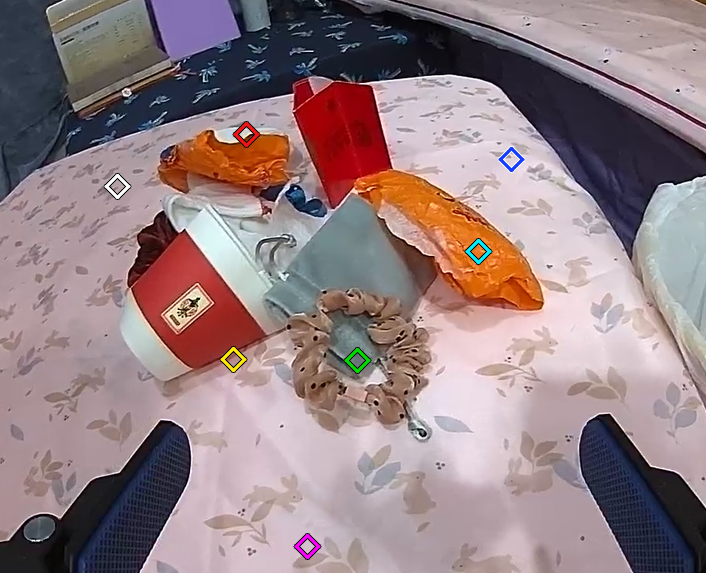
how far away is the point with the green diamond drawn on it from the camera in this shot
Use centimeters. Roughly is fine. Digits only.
26
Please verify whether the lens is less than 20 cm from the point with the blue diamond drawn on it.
No.
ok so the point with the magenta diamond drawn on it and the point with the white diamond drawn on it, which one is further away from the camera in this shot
point with the white diamond drawn on it
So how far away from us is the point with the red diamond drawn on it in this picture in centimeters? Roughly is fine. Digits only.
30
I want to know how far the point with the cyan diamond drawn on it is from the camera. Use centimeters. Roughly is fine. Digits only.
27
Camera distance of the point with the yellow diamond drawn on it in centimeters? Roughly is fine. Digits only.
29
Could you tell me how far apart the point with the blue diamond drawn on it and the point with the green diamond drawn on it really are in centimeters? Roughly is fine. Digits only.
24
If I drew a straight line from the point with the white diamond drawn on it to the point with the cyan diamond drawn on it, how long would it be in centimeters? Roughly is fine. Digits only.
40
